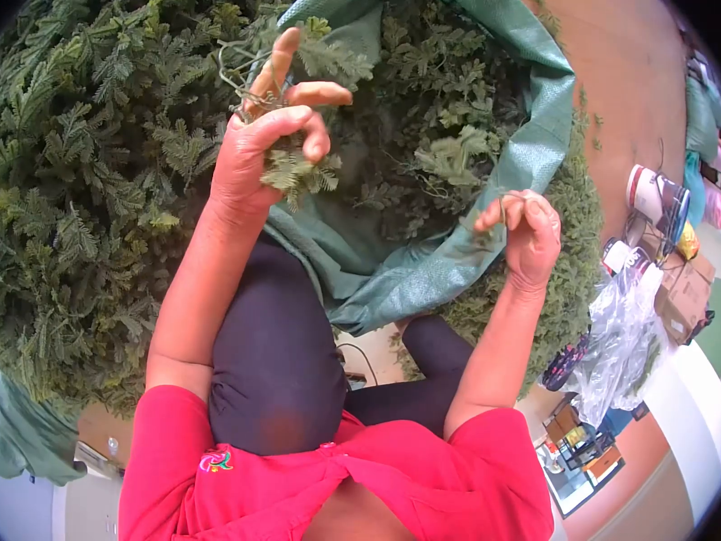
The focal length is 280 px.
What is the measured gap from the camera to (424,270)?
0.52 metres

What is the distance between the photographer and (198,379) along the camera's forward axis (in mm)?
227

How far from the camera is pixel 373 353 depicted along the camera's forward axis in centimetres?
89.0

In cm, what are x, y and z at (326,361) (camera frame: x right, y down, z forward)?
(-2.9, 7.8, 22.7)

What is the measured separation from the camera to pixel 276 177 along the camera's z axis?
0.18 meters

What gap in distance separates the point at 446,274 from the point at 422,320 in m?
0.12

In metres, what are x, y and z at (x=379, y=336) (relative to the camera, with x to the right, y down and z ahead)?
(0.060, 0.207, 0.859)

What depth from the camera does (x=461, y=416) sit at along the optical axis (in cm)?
32.2

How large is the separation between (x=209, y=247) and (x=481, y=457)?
329 millimetres

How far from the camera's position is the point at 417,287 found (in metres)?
0.52

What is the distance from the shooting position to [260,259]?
1.044ft

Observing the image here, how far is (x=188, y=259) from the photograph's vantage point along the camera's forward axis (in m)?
0.22

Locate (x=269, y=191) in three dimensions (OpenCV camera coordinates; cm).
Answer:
(-7.7, -6.9, 22.2)

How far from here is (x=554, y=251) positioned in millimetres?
233
